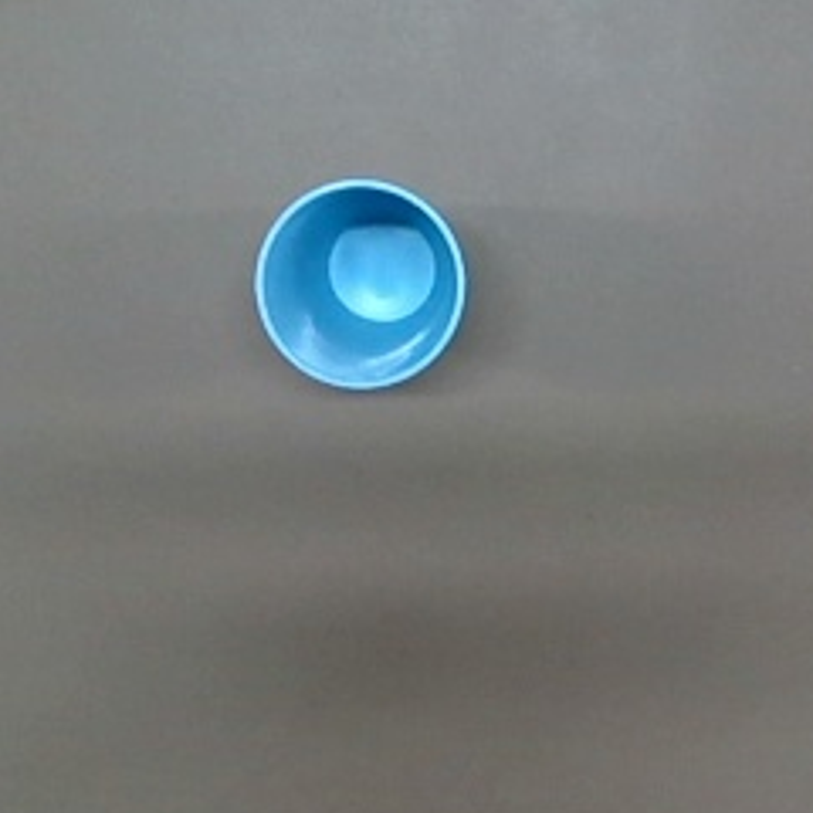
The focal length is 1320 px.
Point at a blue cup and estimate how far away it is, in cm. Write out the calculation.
Pixel: (360, 265)
Edge pixels: (360, 181), (360, 387)
Apparent size = 387 − 181 = 206 px
True size ≈ 9.0 cm
Depth = focal length × true size / apparent size = 1320 × 9.0 / 206 = 57.7 cm
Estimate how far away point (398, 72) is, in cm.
57.8
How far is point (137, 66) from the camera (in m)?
0.571
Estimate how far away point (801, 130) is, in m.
0.591
